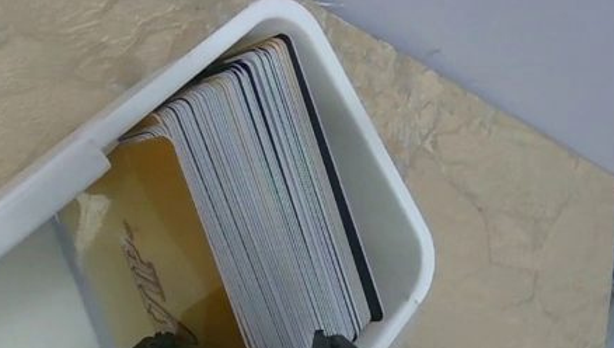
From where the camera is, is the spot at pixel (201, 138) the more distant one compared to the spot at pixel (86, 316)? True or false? false
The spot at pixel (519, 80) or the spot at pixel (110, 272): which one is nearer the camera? That would be the spot at pixel (110, 272).
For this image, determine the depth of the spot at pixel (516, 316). 0.338 meters.
